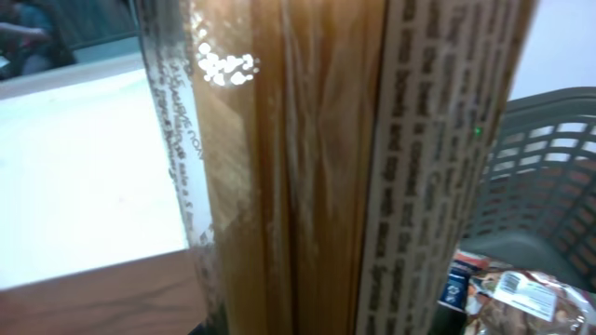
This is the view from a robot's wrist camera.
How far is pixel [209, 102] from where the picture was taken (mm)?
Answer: 52 millimeters
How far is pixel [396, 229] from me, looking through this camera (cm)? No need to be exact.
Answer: 6 centimeters
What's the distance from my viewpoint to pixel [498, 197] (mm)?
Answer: 436 millimeters
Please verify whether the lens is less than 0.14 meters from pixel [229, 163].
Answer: yes
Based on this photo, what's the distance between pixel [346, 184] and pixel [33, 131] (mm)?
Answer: 522 millimeters
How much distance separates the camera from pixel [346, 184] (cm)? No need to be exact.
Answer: 5 centimeters
